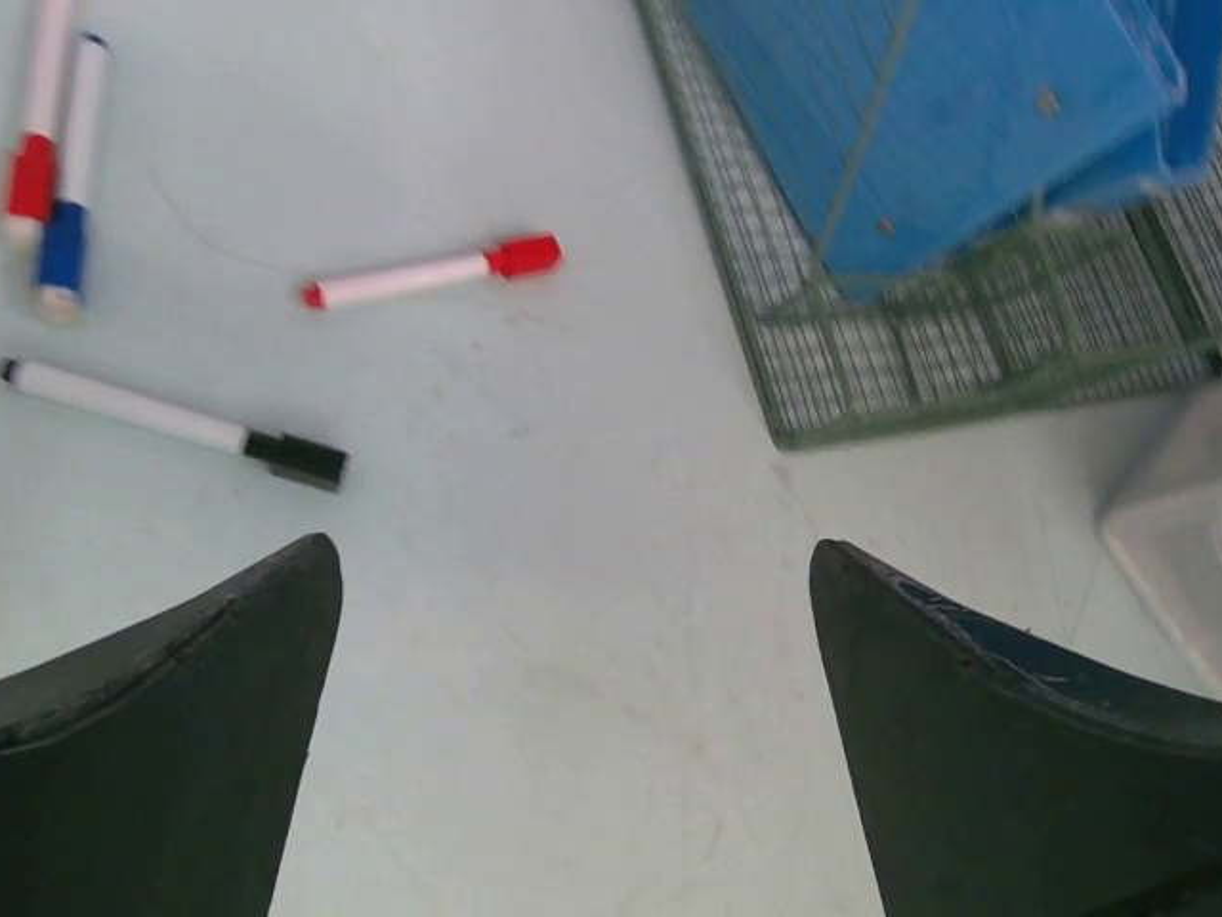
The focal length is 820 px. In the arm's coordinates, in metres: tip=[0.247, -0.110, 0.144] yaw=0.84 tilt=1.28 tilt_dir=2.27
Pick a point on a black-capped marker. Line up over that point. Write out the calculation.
Black-capped marker: at (167, 421)
Going straight down, the gripper lands at: (397, 658)
Gap right in the picture ≈ -0.080 m
Gap up in the picture ≈ 0.067 m
Picture right, in the arm's axes = (cos(yaw), sin(yaw)) = (cos(0.84), sin(0.84)) = (0.667, 0.745)
Picture up, in the arm's axes = (-sin(yaw), cos(yaw)) = (-0.745, 0.667)
Move = gap right × picture right + gap up × picture up = -0.080 × (0.667, 0.745) + 0.067 × (-0.745, 0.667) = (-0.103, -0.015) m
Goal = tip + move = (0.247, -0.110) + (-0.103, -0.015) = (0.144, -0.125) m
Distance to move = √((-0.103)² + (-0.015)²) = 0.104 m
Already lined up (within 0.02 m)? 0.104 ≥ 0.02, so no
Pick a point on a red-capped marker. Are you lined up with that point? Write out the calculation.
Red-capped marker: at (424, 277)
Going straight down, the gripper lands at: (397, 658)
Gap right in the picture ≈ -0.003 m
Gap up in the picture ≈ 0.140 m
Picture right, in the arm's axes = (cos(yaw), sin(yaw)) = (cos(0.84), sin(0.84)) = (0.667, 0.745)
Picture up, in the arm's axes = (-sin(yaw), cos(yaw)) = (-0.745, 0.667)
Move = gap right × picture right + gap up × picture up = -0.003 × (0.667, 0.745) + 0.140 × (-0.745, 0.667) = (-0.106, 0.091) m
Goal = tip + move = (0.247, -0.110) + (-0.106, 0.091) = (0.141, -0.019) m
Distance to move = √((-0.106)² + 0.091²) = 0.140 m
Lined up (within 0.02 m)? 0.140 ≥ 0.02, so no
